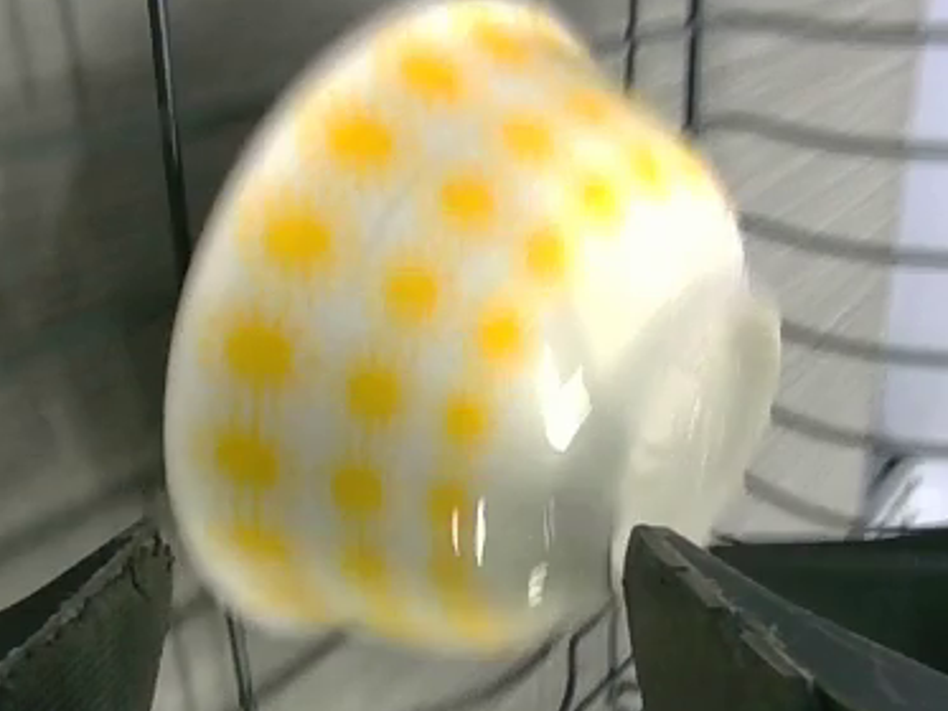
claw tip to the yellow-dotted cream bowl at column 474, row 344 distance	0.033 m
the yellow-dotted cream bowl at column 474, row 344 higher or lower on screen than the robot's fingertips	higher
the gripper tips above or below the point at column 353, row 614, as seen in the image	above
